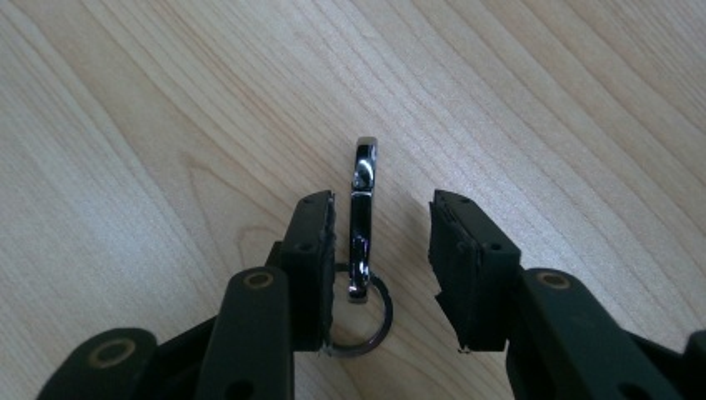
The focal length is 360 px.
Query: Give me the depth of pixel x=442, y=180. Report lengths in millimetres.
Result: 119 millimetres
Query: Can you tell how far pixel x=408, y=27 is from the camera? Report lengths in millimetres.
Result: 123 millimetres
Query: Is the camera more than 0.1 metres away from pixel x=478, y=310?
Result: no
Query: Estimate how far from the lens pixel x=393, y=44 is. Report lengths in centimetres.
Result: 12.3 centimetres
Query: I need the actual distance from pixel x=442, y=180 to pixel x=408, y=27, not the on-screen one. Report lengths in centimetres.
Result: 5.4 centimetres
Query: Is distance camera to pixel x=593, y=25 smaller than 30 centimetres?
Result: yes
